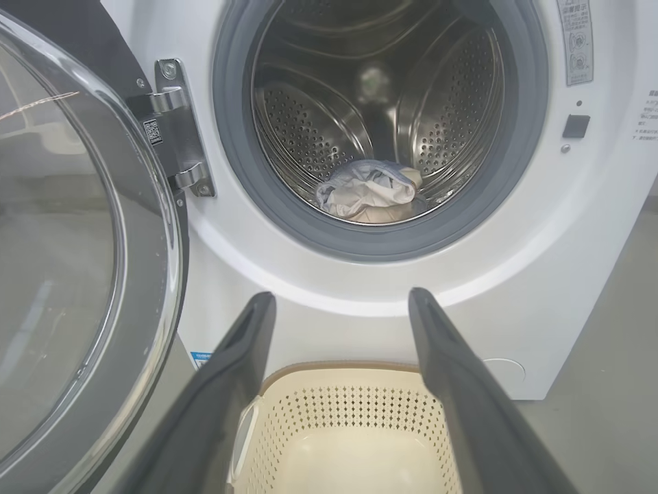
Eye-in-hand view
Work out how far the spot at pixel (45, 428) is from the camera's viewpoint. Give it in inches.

9.2 inches

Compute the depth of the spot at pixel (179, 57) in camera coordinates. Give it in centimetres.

30.1 centimetres

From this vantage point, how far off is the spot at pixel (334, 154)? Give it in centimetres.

65.2 centimetres

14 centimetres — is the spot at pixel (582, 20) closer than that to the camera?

no

